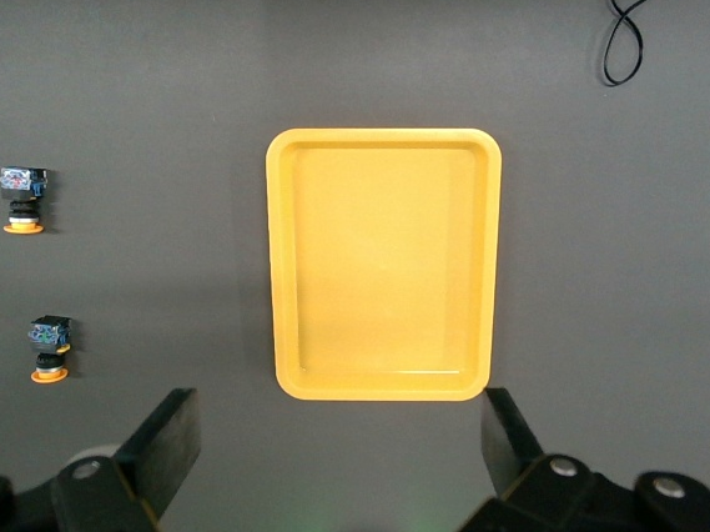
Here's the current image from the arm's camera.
From this photo, how wide is the yellow tray at pixel [382, 215] in centimeters? 26.3
Guess how far the yellow tray at pixel [382, 215] is from the lens. Answer in centimeters. 58.3
